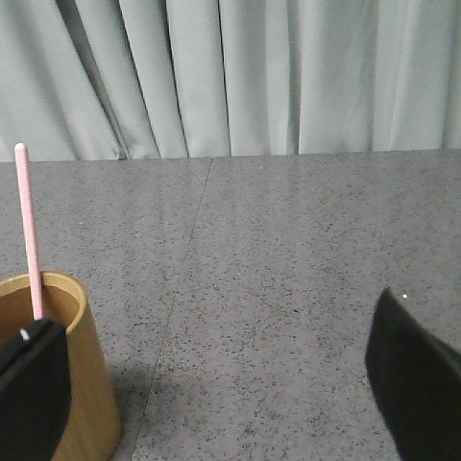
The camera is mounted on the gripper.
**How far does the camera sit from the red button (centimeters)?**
no red button in view

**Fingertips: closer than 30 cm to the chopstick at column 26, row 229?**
yes

